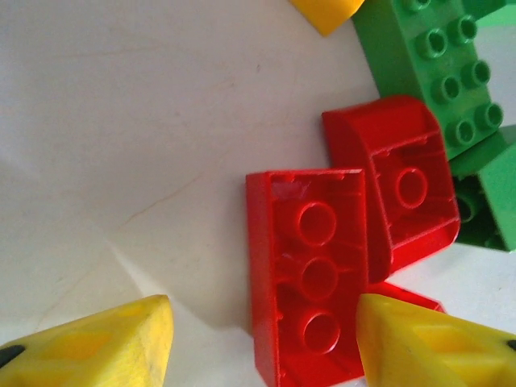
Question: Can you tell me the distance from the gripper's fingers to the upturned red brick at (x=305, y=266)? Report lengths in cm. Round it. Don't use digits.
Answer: Two centimetres

